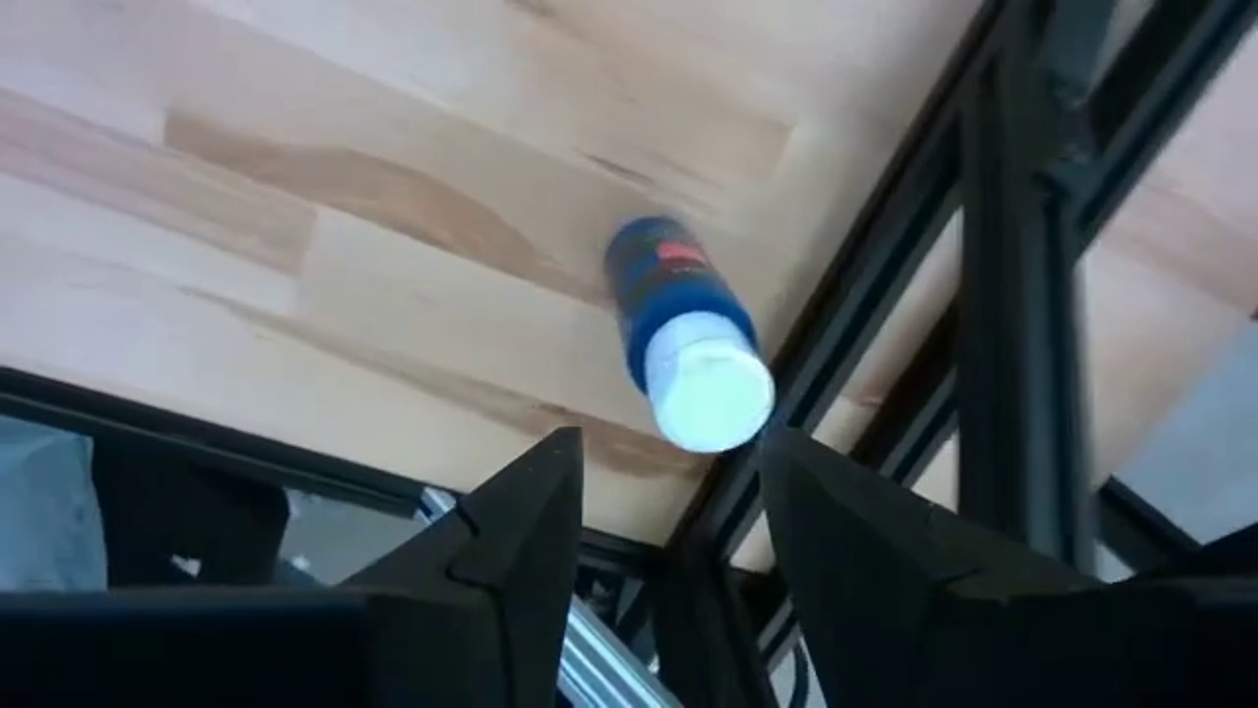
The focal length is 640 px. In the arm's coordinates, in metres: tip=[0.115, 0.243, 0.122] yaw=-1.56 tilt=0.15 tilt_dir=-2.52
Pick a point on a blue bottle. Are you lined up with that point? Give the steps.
Blue bottle: pixel (679, 325)
Where the gripper would land: (647, 310)
Gap right in the image ≈ 0.007 m
Gap up in the image ≈ 0.000 m
Image right, in the arm's axes = (cos(yaw), sin(yaw)) = (cos(-1.56), sin(-1.56)) = (0.011, -1.000)
Image up, in the arm's axes = (-sin(yaw), cos(yaw)) = (1.000, 0.011)
Move = gap right × image right + gap up × image up = 0.007 × (0.011, -1.000) + 0.000 × (1.000, 0.011) = (0.000, -0.007) m
New position = tip + move = (0.115, 0.243) + (0.000, -0.007) = (0.115, 0.236) m
Length of the move = √(0.000² + (-0.007)²) = 0.007 m
Lined up (within 0.02 m)? 0.007 < 0.02, so yes
